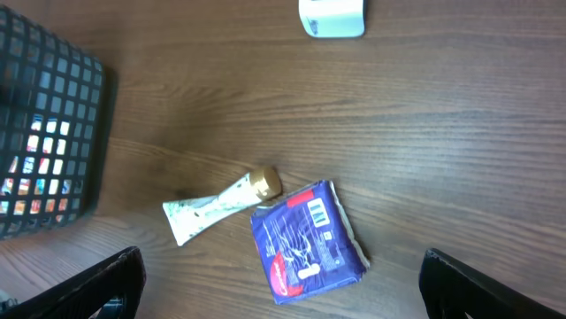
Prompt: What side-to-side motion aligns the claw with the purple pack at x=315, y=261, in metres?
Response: Right by 0.042 metres

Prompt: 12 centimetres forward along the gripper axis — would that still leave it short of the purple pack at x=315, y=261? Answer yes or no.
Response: Yes

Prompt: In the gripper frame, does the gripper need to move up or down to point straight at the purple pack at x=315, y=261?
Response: Down

